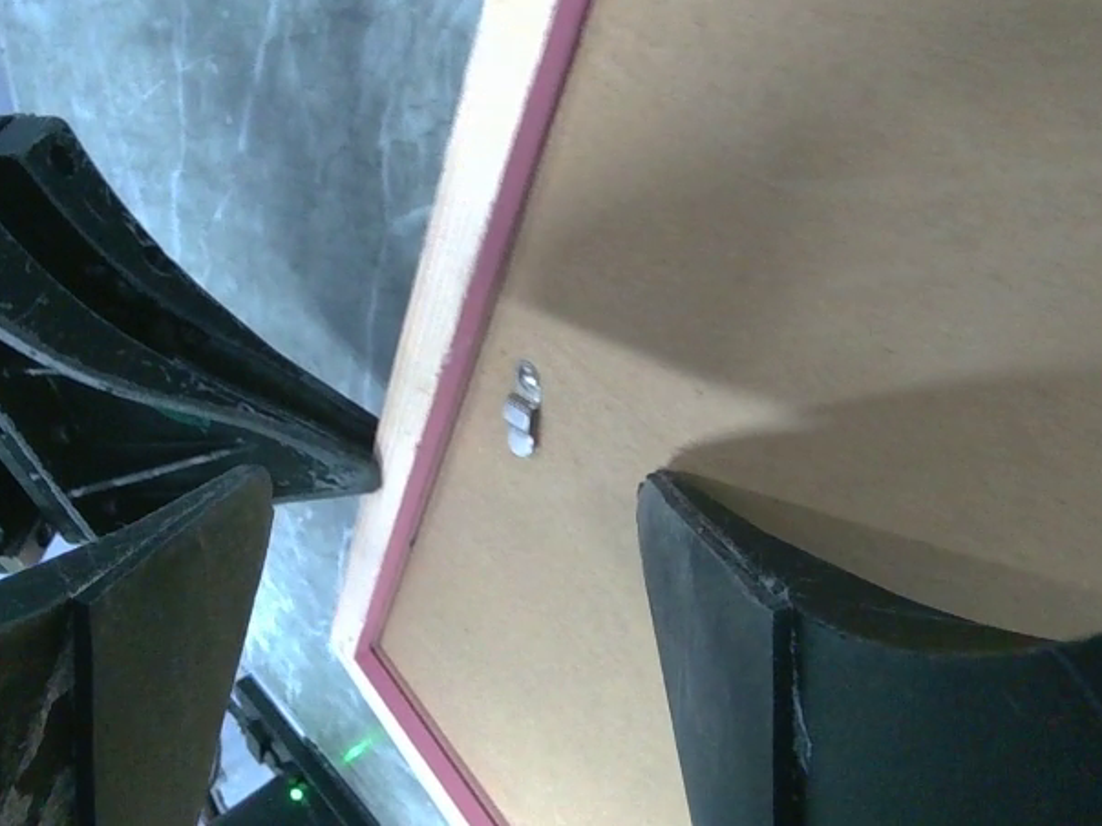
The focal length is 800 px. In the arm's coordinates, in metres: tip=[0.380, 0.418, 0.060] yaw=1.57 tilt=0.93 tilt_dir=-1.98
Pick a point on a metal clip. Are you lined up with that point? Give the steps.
Metal clip: at (521, 406)
Going straight down, the gripper lands at: (576, 424)
Error right in the image ≈ -0.015 m
Error up in the image ≈ -0.002 m
Image right, in the arm's axes = (cos(yaw), sin(yaw)) = (cos(1.57), sin(1.57)) = (0.001, 1.000)
Image up, in the arm's axes = (-sin(yaw), cos(yaw)) = (-1.000, 0.001)
Move = error right × image right + error up × image up = -0.015 × (0.001, 1.000) + (-0.002) × (-1.000, 0.001) = (0.002, -0.015) m
Target = tip + move = (0.380, 0.418) + (0.002, -0.015) = (0.382, 0.403) m
Length of the move = √(0.002² + (-0.015)²) = 0.015 m
Lined up (within 0.02 m)? 0.015 < 0.02, so yes
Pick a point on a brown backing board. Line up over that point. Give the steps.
Brown backing board: at (872, 296)
Going straight down, the gripper lands at: (576, 424)
Error right in the image ≈ 0.051 m
Error up in the image ≈ 0.047 m
Image right, in the arm's axes = (cos(yaw), sin(yaw)) = (cos(1.57), sin(1.57)) = (0.001, 1.000)
Image up, in the arm's axes = (-sin(yaw), cos(yaw)) = (-1.000, 0.001)
Move = error right × image right + error up × image up = 0.051 × (0.001, 1.000) + 0.047 × (-1.000, 0.001) = (-0.047, 0.051) m
Target = tip + move = (0.380, 0.418) + (-0.047, 0.051) = (0.333, 0.469) m
Length of the move = √((-0.047)² + 0.051²) = 0.069 m
Already lined up (within 0.02 m)? 0.069 ≥ 0.02, so no
